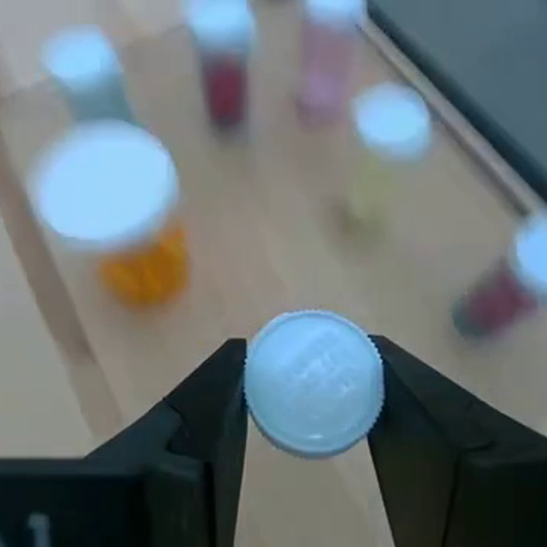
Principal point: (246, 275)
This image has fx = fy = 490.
Q1. With x right, y down, z forward as the camera axes, give the position of the pink vial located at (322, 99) relative to the gripper's fingertips in m.
A1. 0.024, -0.104, 0.129

